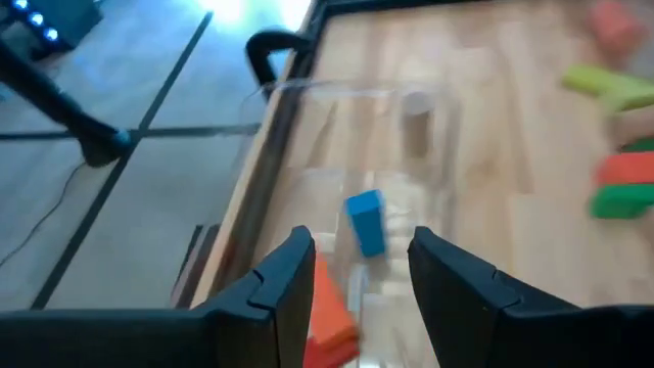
### Estimate the distance from the fingertips to the orange bar near [625, 168]. [cm]
26.5

